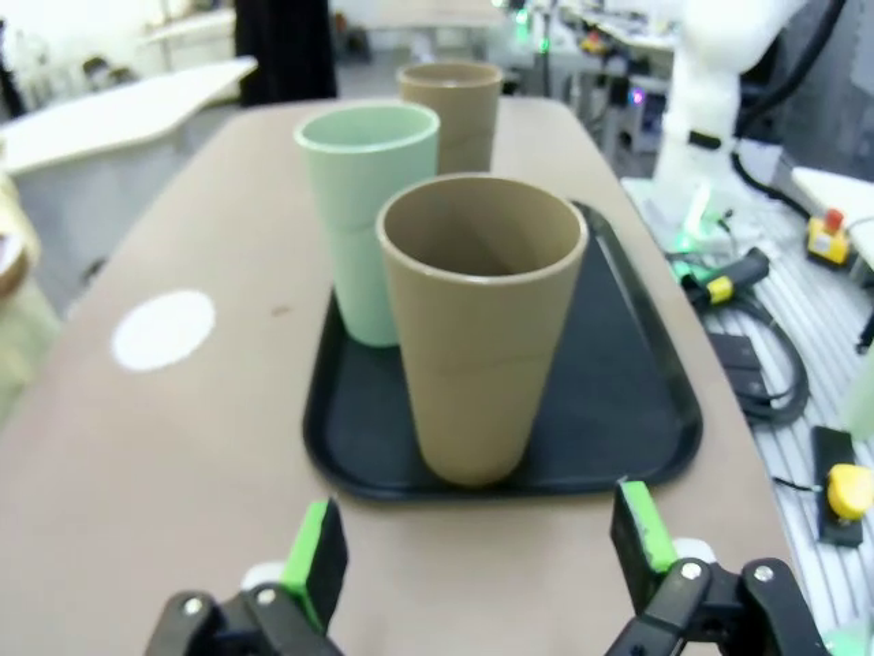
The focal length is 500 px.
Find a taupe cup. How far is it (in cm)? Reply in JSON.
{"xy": [481, 249], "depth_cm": 24.7}
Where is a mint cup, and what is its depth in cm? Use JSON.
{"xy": [369, 151], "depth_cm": 25.2}
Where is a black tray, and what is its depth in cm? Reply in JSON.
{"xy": [620, 410], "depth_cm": 32.2}
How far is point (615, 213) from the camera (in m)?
0.51
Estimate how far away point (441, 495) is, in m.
0.27
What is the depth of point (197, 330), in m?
0.39
